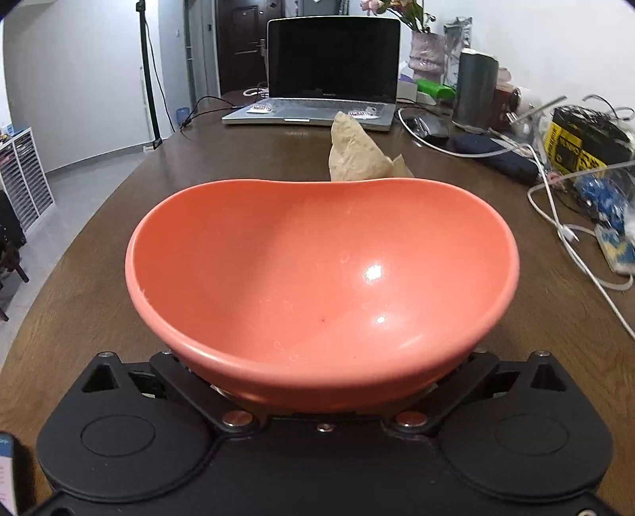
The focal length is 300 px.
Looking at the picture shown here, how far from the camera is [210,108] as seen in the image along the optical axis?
0.654 metres

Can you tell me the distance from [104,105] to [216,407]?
11.534ft

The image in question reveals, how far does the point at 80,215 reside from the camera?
1.651 metres

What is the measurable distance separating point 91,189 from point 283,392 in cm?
290.1

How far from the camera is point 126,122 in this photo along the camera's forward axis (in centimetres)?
233.5

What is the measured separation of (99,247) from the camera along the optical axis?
22.3cm

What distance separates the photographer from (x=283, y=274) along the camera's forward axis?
153mm

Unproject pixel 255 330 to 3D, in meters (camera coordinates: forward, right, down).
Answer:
(0.133, -0.032, 0.032)

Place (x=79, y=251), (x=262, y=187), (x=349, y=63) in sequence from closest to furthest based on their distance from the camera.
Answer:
(x=262, y=187) < (x=79, y=251) < (x=349, y=63)

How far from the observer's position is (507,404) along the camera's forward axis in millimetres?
55

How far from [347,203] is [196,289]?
0.091 m

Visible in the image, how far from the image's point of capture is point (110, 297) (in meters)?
0.177

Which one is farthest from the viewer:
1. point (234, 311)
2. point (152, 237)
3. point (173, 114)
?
point (173, 114)

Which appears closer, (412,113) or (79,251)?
(79,251)

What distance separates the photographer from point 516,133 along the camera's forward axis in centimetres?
50.5

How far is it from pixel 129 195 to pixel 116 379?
0.321 meters

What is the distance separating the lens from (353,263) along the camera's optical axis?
0.157 m

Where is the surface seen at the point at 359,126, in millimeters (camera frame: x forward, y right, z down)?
(222, 28, -110)

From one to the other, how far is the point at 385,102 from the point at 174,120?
2.891 m

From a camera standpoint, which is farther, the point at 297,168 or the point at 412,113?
the point at 412,113

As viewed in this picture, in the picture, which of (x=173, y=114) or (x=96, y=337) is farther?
(x=173, y=114)

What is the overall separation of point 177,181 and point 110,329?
22.0 cm

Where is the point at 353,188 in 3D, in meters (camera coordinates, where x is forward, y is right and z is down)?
(0.159, 0.016, -0.040)
